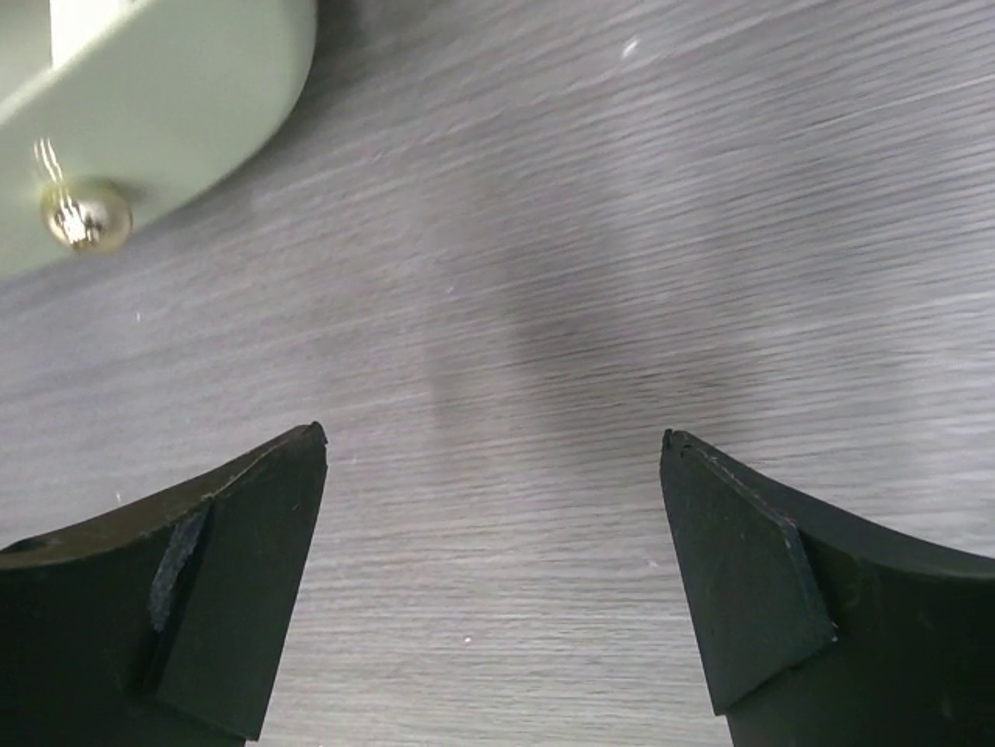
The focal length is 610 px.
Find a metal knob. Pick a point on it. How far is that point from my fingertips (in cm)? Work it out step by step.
Where the fingertips would meet: at (488, 446), depth ≈ 14.9 cm
Metal knob: at (87, 217), depth ≈ 17.3 cm
Ahead = object depth − fingertip depth = 17.3 − 14.9 = 2.4 cm
Right of the fingertips ≈ -11.6 cm
Down from the fingertips ≈ -6.3 cm
Distance = √(ahead² + right² + down²) = √(2.4² + (-11.6)² + (-6.3)²) = 13.4 cm
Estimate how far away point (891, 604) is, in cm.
6.2
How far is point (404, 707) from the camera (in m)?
0.235
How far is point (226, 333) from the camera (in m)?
0.242
